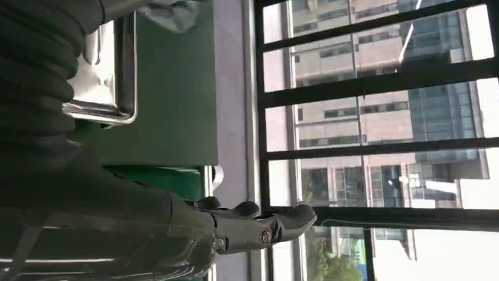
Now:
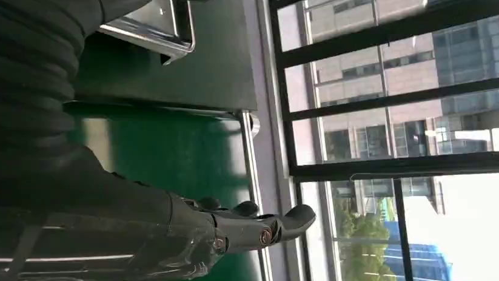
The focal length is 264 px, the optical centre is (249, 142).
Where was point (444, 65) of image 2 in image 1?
[417, 116]
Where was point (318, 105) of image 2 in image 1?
[296, 145]
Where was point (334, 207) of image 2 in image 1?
[307, 249]
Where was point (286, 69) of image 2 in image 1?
[267, 109]
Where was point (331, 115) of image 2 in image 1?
[308, 158]
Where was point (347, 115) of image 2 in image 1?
[325, 156]
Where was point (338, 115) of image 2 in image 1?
[315, 158]
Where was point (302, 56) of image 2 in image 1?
[285, 95]
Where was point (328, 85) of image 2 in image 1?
[309, 126]
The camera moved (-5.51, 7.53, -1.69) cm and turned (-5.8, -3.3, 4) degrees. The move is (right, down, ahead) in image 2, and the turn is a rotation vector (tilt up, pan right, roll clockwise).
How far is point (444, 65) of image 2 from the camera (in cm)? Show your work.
In image 1: (417, 116)
Lens distortion: small
With the camera's turn undone = (417, 116) rotated by (5.8, 3.3, -4) degrees = (439, 74)
Shift in y = 74 - 65 = 9 px, too small to triangulate
Estimated depth ~ 201.1 cm
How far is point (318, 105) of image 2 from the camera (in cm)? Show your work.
In image 1: (296, 145)
Lens distortion: small
With the camera's turn undone = (296, 145) rotated by (5.8, 3.3, -4) degrees = (311, 114)
Shift in y = 114 - 105 = 9 px, too small to triangulate
Estimated depth ~ 246.7 cm
